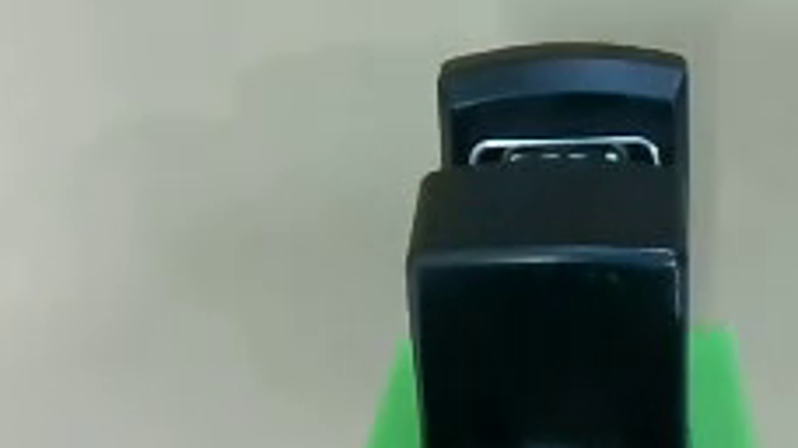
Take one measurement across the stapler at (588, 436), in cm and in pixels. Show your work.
Physical size ≈ 2.7 cm
Edge pixels: (421, 440), (690, 434)
Apparent size = √((690 - 421)² + (440 - 434)²) = 269 px
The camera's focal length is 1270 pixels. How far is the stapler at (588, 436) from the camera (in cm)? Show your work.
Distance from the camera = focal length · physical size / apparent size = 1270 · 2.7 / 269 = 12.7 cm
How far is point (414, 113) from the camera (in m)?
0.213
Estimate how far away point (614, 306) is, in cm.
12.0
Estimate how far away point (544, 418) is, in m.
0.121
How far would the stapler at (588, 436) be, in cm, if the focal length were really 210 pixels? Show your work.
Distance from the camera = focal length · physical size / apparent size = 210 · 2.7 / 269 = 2.1 cm
